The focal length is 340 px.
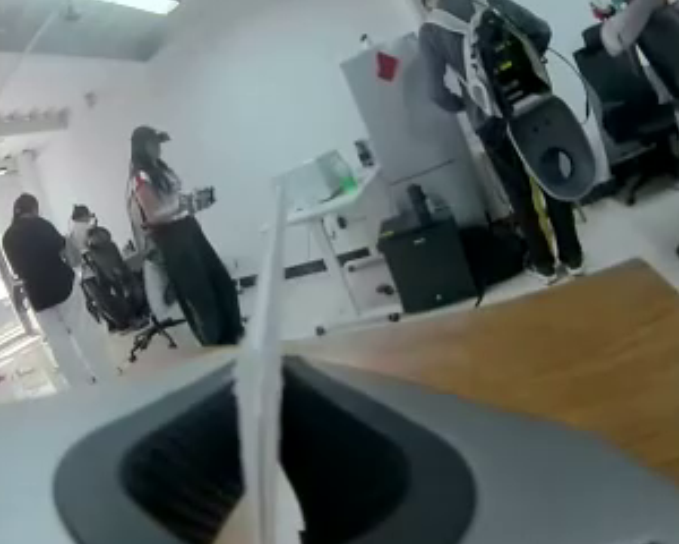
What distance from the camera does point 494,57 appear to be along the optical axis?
1.236 meters

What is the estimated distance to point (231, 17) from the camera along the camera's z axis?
2.407 m

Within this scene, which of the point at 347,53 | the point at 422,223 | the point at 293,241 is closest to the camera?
the point at 422,223

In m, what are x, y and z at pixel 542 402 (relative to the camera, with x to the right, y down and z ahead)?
(0.209, 0.142, 0.349)

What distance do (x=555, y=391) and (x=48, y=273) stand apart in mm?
2730

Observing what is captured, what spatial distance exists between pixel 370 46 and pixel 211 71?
1.671m

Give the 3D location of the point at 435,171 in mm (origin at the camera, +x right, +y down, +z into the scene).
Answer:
(614, -601, 2071)

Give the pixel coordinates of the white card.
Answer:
(261,436)

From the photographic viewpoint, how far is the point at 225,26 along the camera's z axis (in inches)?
96.68

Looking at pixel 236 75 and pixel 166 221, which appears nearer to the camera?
pixel 166 221

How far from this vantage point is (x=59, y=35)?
6.093ft

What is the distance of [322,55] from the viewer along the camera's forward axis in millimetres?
2386

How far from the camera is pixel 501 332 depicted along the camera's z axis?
479 millimetres

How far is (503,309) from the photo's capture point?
520 millimetres

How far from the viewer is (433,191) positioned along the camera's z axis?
2.123m

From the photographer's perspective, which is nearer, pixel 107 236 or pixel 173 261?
pixel 173 261

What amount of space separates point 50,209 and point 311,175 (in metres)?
4.865

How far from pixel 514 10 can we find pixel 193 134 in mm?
2901
